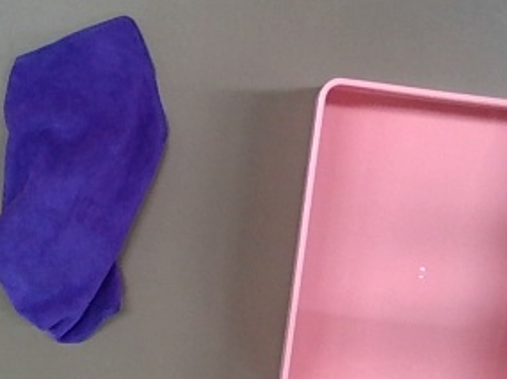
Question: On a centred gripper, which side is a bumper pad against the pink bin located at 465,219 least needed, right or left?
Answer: left

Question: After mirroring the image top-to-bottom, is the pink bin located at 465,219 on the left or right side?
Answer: right

